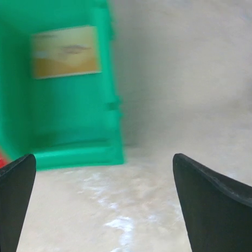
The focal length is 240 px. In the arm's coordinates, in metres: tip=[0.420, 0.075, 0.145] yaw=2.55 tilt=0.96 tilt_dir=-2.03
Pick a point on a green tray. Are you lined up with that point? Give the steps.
Green tray: at (62, 119)
Going straight down, the gripper lands at: (120, 153)
Gap right in the image ≈ -0.077 m
Gap up in the image ≈ 0.040 m
Image right, in the arm's axes = (cos(yaw), sin(yaw)) = (cos(2.55), sin(2.55)) = (-0.830, 0.558)
Image up, in the arm's axes = (-sin(yaw), cos(yaw)) = (-0.558, -0.830)
Move = gap right × image right + gap up × image up = -0.077 × (-0.830, 0.558) + 0.040 × (-0.558, -0.830) = (0.042, -0.076) m
Target = tip + move = (0.420, 0.075) + (0.042, -0.076) = (0.462, -0.001) m
Distance to move = √(0.042² + (-0.076)²) = 0.087 m
Lined up (within 0.02 m)? 0.087 ≥ 0.02, so no
